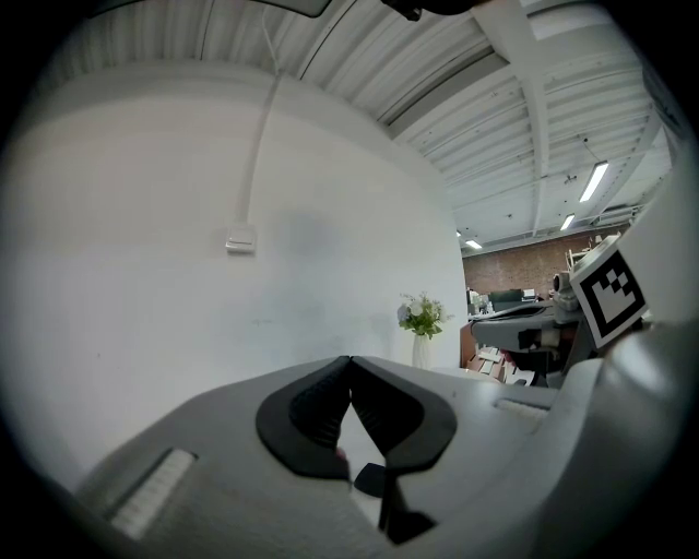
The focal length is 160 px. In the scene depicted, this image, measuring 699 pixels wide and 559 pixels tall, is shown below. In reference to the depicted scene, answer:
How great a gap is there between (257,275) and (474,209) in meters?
4.01

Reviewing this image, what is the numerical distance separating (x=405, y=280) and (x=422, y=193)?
2.893 ft

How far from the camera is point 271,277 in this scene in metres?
0.52

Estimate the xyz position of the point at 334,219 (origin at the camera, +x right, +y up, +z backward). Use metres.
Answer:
(-0.063, 0.256, -0.697)

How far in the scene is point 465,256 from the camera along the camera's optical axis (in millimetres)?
5821

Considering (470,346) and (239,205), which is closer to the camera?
(239,205)

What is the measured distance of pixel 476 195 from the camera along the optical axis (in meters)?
2.35

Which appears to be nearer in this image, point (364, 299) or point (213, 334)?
point (213, 334)

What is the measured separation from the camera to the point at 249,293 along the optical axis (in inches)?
18.56

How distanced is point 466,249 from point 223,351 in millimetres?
7296

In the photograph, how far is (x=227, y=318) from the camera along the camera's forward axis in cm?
42.3

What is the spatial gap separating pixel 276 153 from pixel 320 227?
0.39 metres

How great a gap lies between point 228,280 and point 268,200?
12.45 inches

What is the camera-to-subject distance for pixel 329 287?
639 mm

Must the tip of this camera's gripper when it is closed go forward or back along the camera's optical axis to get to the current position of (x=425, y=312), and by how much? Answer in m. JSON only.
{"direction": "forward", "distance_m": 0.416}

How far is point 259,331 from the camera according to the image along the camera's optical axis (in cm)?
47.2

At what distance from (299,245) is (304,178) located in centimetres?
31.1

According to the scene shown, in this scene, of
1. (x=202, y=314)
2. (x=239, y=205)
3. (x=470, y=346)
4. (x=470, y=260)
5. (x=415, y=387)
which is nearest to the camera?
(x=415, y=387)

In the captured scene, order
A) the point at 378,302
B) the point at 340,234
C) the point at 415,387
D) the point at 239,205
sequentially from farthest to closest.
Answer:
the point at 378,302, the point at 340,234, the point at 239,205, the point at 415,387

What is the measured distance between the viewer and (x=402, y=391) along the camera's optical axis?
0.06 m

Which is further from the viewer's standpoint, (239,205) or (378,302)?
(378,302)

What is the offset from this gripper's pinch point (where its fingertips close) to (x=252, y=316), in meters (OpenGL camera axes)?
(-0.310, -0.067, -0.358)

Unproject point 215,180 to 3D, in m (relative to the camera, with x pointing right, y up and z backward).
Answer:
(-0.463, 0.339, -0.428)

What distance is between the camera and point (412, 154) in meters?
1.36

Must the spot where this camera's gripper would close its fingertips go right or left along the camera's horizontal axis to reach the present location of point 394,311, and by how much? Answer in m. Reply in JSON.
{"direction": "right", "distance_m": 0.234}

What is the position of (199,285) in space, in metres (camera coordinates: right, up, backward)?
(-0.441, -0.022, -0.386)

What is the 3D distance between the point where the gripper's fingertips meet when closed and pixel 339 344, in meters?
0.56
